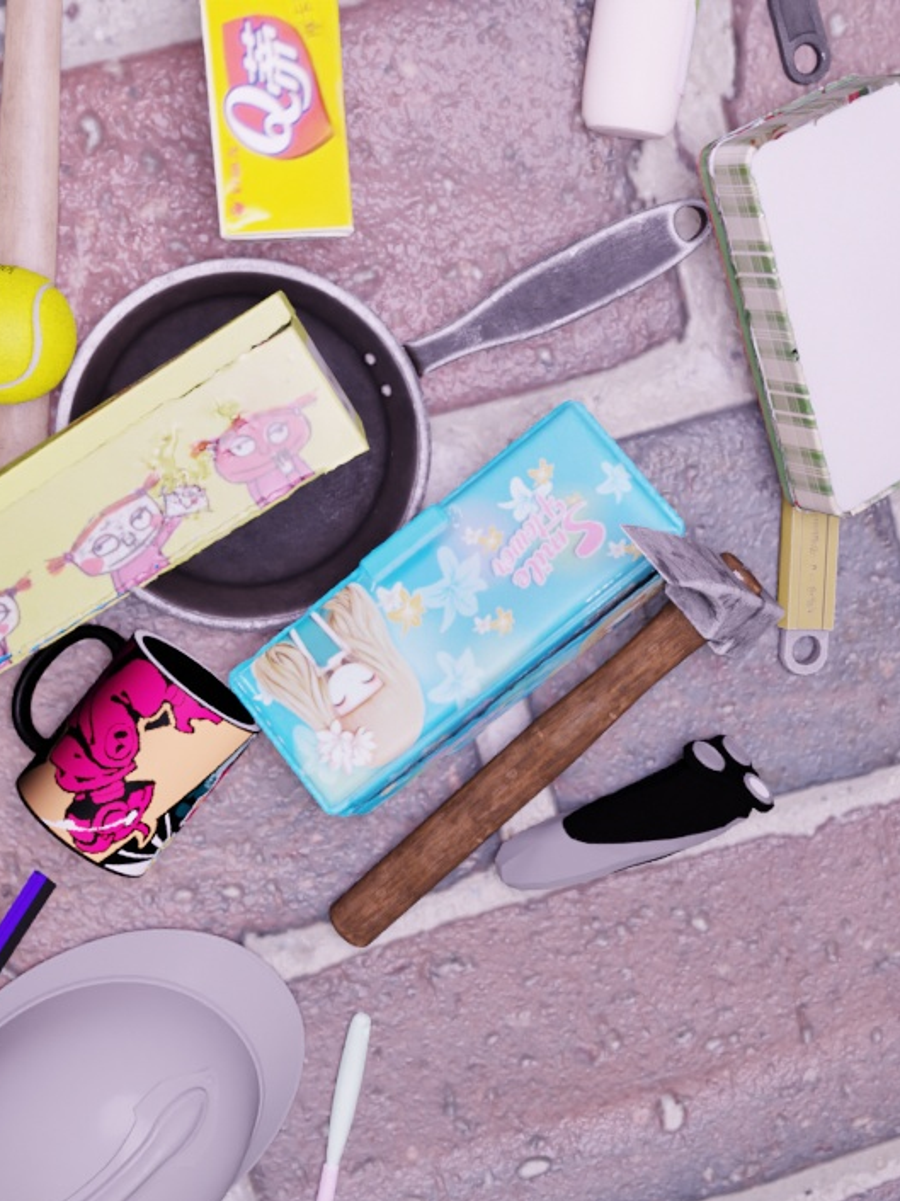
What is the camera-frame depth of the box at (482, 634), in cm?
82.4
